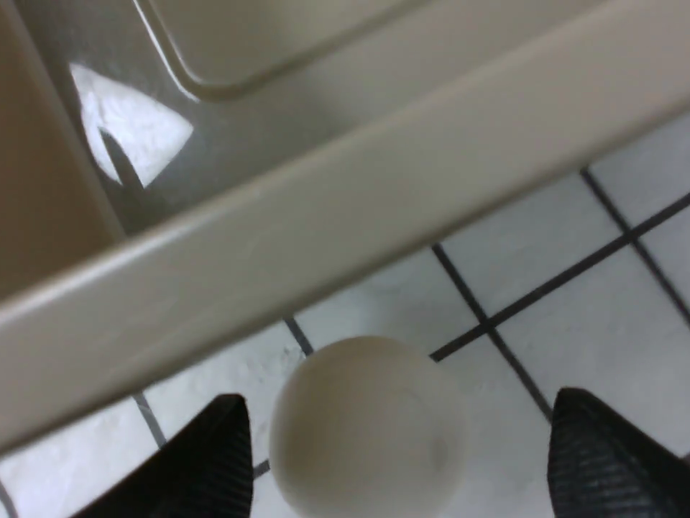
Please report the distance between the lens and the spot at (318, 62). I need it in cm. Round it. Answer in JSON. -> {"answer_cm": 16}
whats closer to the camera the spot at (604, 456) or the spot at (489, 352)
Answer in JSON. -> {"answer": "spot at (604, 456)"}
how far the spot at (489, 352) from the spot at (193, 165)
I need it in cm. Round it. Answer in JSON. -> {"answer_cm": 8}
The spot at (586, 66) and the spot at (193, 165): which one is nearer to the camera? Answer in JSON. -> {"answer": "spot at (586, 66)"}
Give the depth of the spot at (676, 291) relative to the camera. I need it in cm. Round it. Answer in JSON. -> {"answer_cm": 15}
